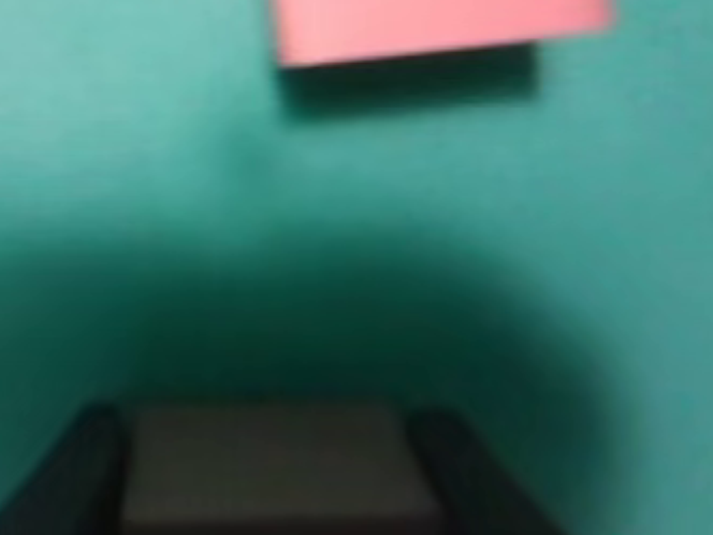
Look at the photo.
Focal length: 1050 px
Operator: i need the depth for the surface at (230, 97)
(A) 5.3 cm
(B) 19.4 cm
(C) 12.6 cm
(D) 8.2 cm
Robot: C
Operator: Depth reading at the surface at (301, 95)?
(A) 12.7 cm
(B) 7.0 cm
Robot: A
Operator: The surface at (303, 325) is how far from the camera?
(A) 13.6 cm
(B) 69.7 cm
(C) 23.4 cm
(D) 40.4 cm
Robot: A
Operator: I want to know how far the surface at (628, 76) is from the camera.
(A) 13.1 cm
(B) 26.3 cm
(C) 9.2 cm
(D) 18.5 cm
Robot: A
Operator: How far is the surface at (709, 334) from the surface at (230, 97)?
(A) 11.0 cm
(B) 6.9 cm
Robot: B
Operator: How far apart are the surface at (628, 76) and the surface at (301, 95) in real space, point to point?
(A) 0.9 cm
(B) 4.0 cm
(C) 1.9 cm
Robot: B
